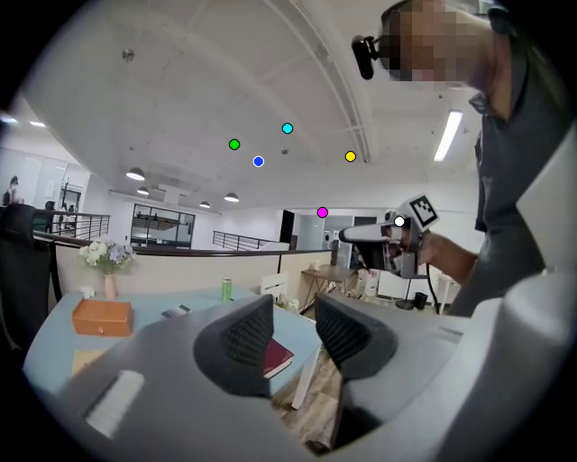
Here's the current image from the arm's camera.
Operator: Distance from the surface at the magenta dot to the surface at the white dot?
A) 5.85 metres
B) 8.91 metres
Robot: A)
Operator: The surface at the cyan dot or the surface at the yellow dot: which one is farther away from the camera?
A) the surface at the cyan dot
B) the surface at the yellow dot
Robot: B)
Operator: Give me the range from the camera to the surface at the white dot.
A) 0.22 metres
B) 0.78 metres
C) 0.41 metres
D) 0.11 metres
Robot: A)
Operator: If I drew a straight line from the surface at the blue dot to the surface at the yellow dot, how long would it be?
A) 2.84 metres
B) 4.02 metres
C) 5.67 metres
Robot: A)
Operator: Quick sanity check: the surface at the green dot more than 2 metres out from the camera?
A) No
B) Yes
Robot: B)
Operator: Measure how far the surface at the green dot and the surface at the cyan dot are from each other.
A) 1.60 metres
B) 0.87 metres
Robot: A)
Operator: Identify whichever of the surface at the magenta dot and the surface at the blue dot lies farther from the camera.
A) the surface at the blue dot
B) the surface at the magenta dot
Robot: B)
